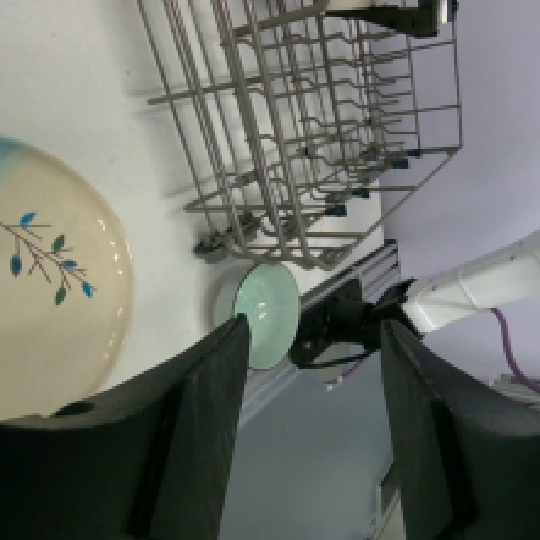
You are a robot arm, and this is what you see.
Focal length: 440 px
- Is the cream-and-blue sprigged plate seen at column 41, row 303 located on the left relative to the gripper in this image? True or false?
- True.
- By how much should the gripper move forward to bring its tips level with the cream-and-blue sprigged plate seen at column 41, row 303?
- 0.093m.
